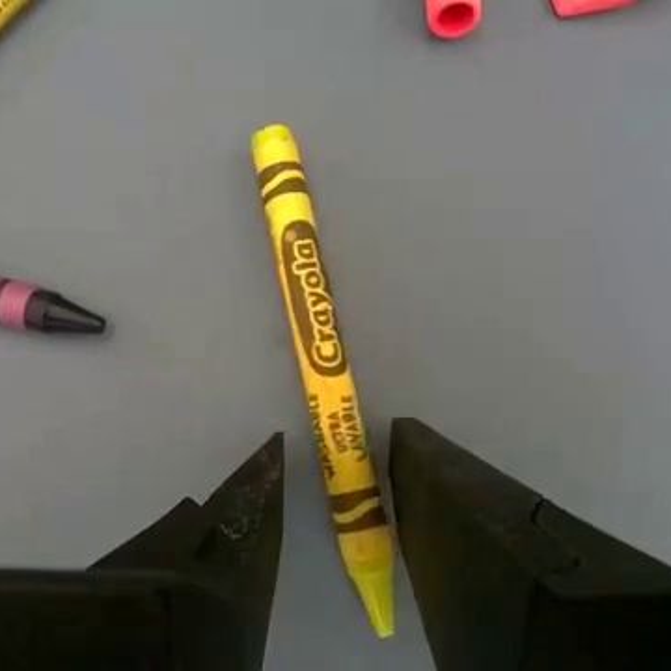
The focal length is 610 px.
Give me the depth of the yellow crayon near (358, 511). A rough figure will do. approximately 4in
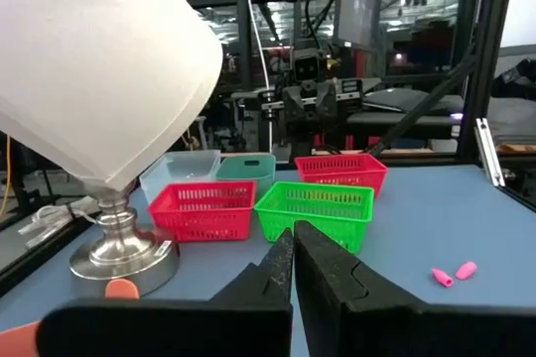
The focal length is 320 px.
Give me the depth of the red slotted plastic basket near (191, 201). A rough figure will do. approximately 22in
